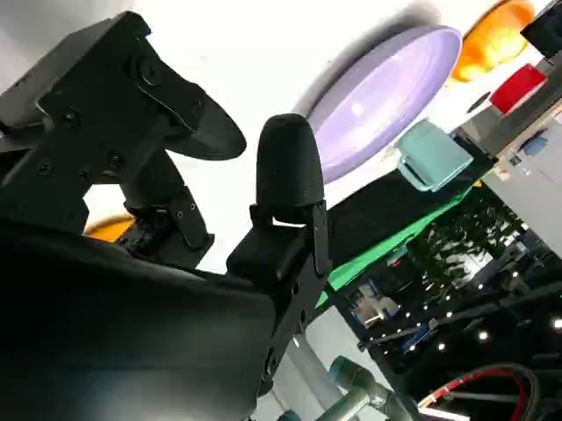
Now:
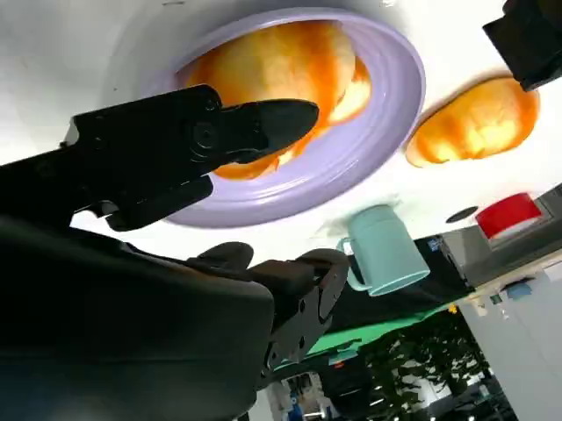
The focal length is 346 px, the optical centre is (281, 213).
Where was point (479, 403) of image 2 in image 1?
[519, 259]
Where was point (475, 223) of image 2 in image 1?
[489, 104]
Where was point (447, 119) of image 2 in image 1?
[471, 47]
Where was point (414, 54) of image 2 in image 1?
[457, 33]
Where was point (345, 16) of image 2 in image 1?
[425, 36]
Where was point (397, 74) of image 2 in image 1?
[441, 42]
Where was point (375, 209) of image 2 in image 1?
[417, 126]
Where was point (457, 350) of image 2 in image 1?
[488, 219]
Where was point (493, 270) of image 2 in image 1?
[507, 135]
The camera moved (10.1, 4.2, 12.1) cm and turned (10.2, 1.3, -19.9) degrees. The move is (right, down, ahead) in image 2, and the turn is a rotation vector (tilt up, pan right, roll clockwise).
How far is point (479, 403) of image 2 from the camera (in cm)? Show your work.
Match in image 1: (519, 259)
Lens distortion: small
Corrected for the turn = (519, 259) rotated by (-10.2, -1.3, 19.9) degrees = (480, 404)
Disparity in x = 480 - 479 = 1 px, too small to triangulate
Depth ≈ 418.4 cm
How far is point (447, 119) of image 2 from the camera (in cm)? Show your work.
Match in image 1: (471, 47)
Lens distortion: small
Corrected for the turn = (471, 47) rotated by (-10.2, -1.3, 19.9) degrees = (484, 185)
Disparity in y = 185 - 119 = 66 px
Pixels from centre = 185 - 213 = -28 px
Depth = (focal length × move down - pixels from centre × move ahead) / disparity = (346 × 4.2 - (-28) × 12.1) / 66 = (1453.2 - (-338.8)) / 66 = 1792 / 66 = 27.2 cm
